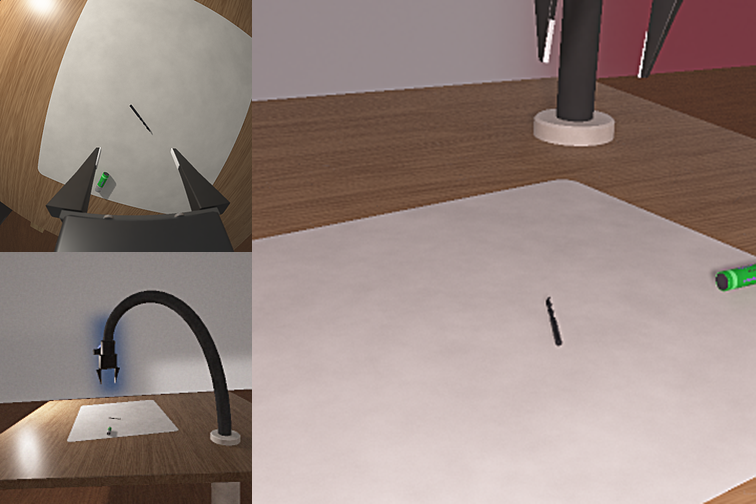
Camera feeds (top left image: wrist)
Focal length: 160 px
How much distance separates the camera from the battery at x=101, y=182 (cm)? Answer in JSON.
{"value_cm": 31.5}

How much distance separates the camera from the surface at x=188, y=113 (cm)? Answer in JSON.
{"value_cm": 29.5}

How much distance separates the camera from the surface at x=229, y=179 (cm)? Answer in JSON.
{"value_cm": 33.3}

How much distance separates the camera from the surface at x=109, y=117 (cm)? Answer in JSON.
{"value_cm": 29.8}

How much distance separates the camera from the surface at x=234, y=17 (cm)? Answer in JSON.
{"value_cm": 24.2}

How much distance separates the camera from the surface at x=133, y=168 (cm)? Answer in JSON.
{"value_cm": 32.3}

